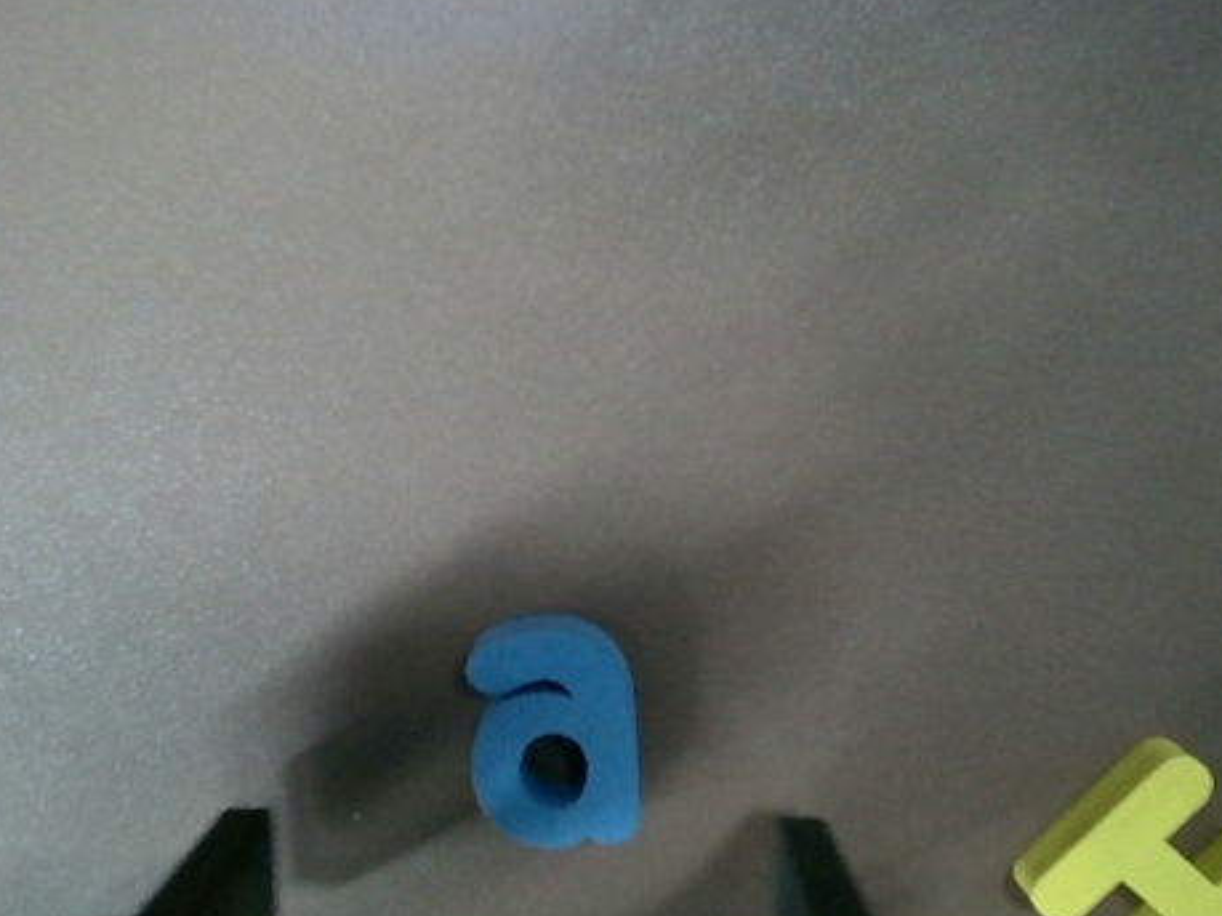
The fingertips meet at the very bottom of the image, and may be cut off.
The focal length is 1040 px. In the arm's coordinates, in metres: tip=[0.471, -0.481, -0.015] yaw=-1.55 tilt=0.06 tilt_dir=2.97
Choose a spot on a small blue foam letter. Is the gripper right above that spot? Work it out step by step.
Small blue foam letter: at (560, 733)
Going straight down, the gripper lands at: (523, 880)
Gap right in the picture ≈ 0.007 m
Gap up in the picture ≈ 0.028 m
Picture right, in the arm's axes = (cos(yaw), sin(yaw)) = (cos(-1.55), sin(-1.55)) = (0.021, -1.000)
Picture up, in the arm's axes = (-sin(yaw), cos(yaw)) = (1.000, 0.021)
Move = gap right × picture right + gap up × picture up = 0.007 × (0.021, -1.000) + 0.028 × (1.000, 0.021) = (0.028, -0.006) m
Goal = tip + move = (0.471, -0.481) + (0.028, -0.006) = (0.499, -0.487) m
Length of the move = √(0.028² + (-0.006)²) = 0.029 m
Lined up (within 0.02 m)? 0.029 ≥ 0.02, so no
